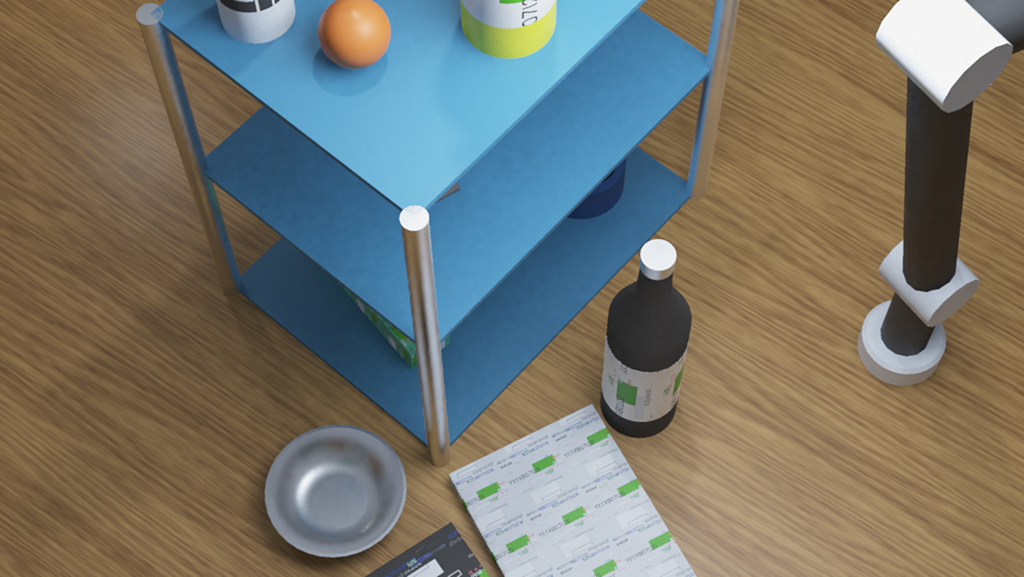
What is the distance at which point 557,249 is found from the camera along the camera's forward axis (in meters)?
1.841

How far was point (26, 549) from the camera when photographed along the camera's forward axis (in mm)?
1695

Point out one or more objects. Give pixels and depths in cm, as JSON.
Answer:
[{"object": "bottle", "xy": [646, 348], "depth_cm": 157.8}]

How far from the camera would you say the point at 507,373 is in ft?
5.818

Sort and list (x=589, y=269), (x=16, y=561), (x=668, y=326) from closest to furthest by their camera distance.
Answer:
(x=668, y=326) → (x=16, y=561) → (x=589, y=269)

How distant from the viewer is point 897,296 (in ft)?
5.518

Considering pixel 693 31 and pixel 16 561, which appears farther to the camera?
pixel 693 31

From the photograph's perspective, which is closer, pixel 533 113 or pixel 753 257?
pixel 533 113

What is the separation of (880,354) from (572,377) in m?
0.306

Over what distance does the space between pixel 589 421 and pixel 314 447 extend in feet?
0.884

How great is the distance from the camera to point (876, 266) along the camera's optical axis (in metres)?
1.837

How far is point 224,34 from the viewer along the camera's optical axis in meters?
1.414

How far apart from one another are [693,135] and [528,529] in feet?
1.616

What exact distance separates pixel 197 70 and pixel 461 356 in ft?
1.527

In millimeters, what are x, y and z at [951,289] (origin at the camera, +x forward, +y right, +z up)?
(1614, 401, -1)

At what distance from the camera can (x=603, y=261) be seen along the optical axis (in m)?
1.834

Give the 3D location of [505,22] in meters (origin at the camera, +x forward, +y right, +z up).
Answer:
(1.359, -0.005, 0.205)

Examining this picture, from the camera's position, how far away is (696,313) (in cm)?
181.2
